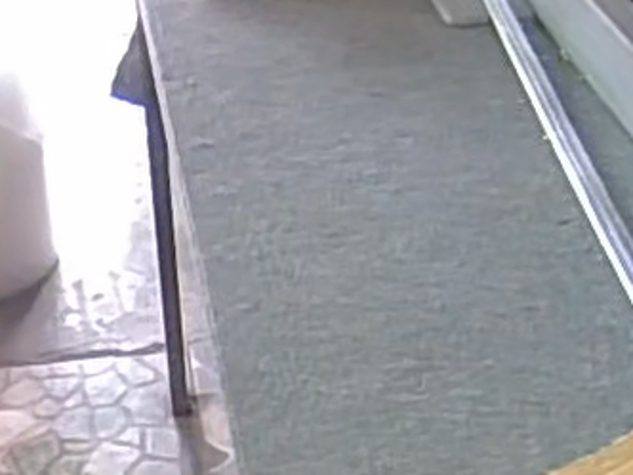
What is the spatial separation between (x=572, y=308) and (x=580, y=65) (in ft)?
1.378

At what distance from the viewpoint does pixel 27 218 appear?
2.750 meters

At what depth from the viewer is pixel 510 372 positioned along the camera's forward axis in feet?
2.851

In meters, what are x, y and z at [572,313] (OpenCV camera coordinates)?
(0.197, 0.059, 0.925)

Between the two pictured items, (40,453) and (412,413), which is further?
(40,453)

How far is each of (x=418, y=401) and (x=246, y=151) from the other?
38.0 cm

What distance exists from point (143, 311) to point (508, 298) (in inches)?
71.77

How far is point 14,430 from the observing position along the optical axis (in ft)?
7.675

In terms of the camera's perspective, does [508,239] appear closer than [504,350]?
No

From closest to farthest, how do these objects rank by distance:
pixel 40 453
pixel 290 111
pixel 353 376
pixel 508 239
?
pixel 353 376 → pixel 508 239 → pixel 290 111 → pixel 40 453

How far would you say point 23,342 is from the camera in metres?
2.619

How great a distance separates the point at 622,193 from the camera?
42.32 inches

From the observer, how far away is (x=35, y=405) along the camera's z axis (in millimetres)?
2426

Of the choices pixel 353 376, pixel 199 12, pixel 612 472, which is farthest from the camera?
pixel 199 12

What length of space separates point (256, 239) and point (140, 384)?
1.553 m

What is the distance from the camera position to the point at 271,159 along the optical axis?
1125mm

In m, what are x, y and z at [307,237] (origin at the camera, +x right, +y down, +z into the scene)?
(-0.007, 0.000, 1.003)

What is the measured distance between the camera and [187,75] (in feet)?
4.130

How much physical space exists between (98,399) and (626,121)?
60.71 inches

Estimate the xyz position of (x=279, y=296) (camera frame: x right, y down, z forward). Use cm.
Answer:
(-2.9, 4.6, 93.6)

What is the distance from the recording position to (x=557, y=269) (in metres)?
0.968

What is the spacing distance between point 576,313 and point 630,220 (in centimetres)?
14.6

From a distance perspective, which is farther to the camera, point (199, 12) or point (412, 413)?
point (199, 12)
